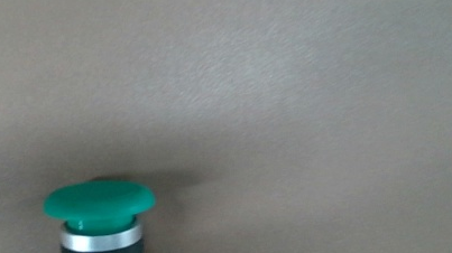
Input: Report the longest visible dimension of the green-capped button.
(a) 1.8 cm
(b) 3.7 cm
Output: b
